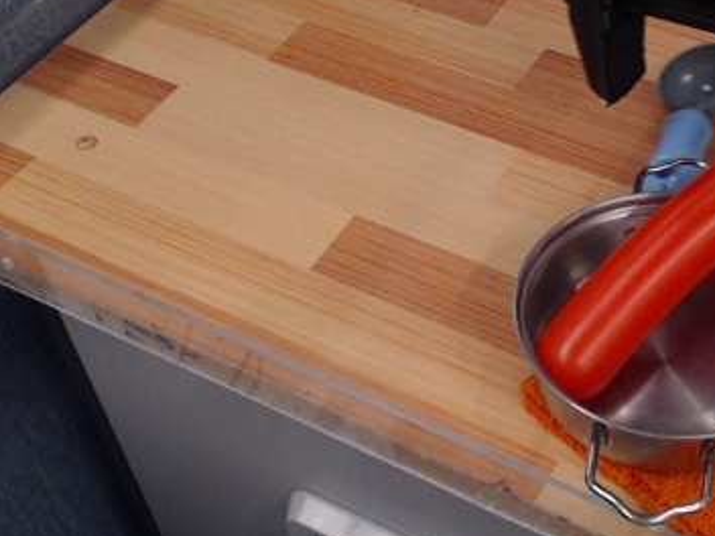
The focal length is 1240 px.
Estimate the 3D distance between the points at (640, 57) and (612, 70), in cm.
2.2
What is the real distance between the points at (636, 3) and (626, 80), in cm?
4.0
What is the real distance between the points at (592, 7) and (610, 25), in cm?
1.2
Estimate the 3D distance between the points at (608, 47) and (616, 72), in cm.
1.4
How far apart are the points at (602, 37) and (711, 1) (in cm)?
4.2
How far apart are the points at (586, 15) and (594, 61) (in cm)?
2.0
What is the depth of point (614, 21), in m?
0.435
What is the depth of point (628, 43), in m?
0.450
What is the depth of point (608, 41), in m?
0.436
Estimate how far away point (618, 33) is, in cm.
44.0
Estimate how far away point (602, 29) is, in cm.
42.9
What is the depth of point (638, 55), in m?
0.460
